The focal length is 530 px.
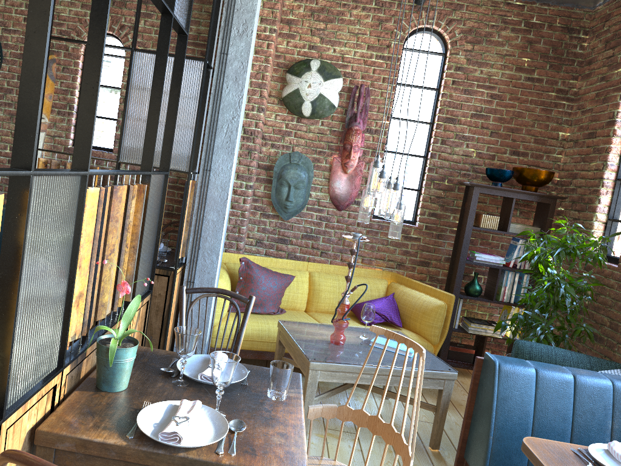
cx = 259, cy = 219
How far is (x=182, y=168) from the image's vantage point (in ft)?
10.5

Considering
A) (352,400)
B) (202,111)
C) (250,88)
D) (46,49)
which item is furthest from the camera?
(250,88)

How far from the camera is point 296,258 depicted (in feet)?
16.3

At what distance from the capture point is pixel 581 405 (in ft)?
7.75

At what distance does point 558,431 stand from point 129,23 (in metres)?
4.47

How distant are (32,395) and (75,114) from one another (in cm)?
405

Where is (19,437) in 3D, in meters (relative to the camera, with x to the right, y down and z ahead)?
(-0.63, 0.57, 1.40)

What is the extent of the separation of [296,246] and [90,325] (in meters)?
3.25

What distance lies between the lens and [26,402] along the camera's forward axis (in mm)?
1388

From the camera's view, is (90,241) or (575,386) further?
(575,386)

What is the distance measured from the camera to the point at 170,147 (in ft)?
8.52

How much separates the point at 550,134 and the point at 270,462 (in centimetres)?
440

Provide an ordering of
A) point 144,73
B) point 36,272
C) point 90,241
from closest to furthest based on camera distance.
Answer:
1. point 36,272
2. point 90,241
3. point 144,73

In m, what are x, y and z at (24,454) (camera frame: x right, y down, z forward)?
(-0.44, 0.44, 1.01)

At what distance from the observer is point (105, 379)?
1.72 metres

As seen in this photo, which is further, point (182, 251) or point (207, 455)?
point (182, 251)

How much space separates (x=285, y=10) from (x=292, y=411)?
3.91 metres

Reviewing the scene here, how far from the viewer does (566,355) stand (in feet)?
11.0

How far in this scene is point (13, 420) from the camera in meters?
1.33

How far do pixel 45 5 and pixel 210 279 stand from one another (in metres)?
2.47

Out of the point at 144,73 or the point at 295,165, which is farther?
the point at 295,165

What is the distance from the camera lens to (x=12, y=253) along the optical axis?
1.23 m

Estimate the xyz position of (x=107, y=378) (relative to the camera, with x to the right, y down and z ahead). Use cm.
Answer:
(-49, 51, 172)
